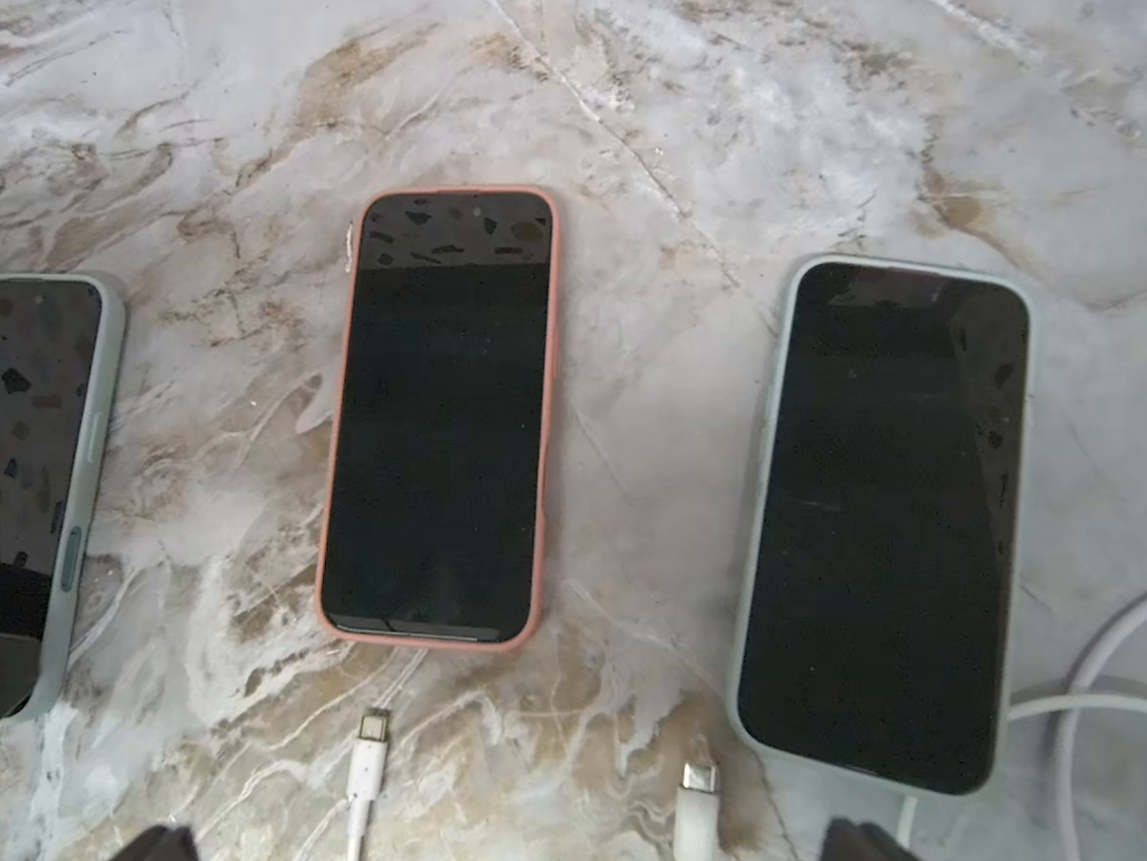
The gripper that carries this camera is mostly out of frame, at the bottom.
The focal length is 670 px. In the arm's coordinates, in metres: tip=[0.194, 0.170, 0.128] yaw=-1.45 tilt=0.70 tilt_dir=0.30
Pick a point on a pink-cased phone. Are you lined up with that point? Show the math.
Pink-cased phone: at (439, 416)
Going straight down, the gripper lands at: (576, 743)
Gap right in the picture ≈ -0.045 m
Gap up in the picture ≈ 0.098 m
Picture right, in the arm's axes = (cos(yaw), sin(yaw)) = (cos(-1.45), sin(-1.45)) = (0.121, -0.993)
Picture up, in the arm's axes = (-sin(yaw), cos(yaw)) = (0.993, 0.121)
Move = gap right · picture right + gap up · picture up = -0.045 · (0.121, -0.993) + 0.098 · (0.993, 0.121) = (0.092, 0.057) m
Goal = tip + move = (0.194, 0.170) + (0.092, 0.057) = (0.286, 0.227) m
Distance to move = √(0.092² + 0.057²) = 0.108 m
Lined up (within 0.02 m)? 0.108 ≥ 0.02, so no
